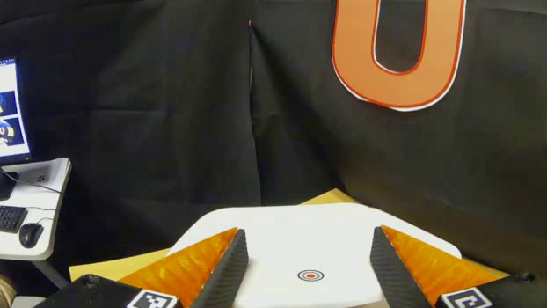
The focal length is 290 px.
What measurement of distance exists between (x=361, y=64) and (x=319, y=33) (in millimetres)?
140

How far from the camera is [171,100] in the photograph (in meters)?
0.752

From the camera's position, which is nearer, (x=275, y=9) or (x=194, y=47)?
(x=275, y=9)

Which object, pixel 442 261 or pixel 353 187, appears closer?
pixel 442 261

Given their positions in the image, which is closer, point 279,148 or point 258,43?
point 258,43

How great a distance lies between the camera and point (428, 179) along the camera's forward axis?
42.2 centimetres

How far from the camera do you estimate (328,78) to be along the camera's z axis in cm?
55.5

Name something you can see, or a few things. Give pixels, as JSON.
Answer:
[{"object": "white lid", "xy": [317, 255]}]

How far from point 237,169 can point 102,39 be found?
603mm

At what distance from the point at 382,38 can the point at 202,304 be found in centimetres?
49.1

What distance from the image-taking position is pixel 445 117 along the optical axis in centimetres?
36.8

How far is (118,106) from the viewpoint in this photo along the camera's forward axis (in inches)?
29.10

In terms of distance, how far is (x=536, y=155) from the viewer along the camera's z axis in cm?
25.6

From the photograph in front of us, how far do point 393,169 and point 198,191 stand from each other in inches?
25.02

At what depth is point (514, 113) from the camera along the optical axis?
0.271m

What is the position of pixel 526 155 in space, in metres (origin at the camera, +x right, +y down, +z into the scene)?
(0.338, 0.018, 0.269)

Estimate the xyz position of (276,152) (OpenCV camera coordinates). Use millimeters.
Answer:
(8, -4, 811)

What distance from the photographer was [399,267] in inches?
4.17
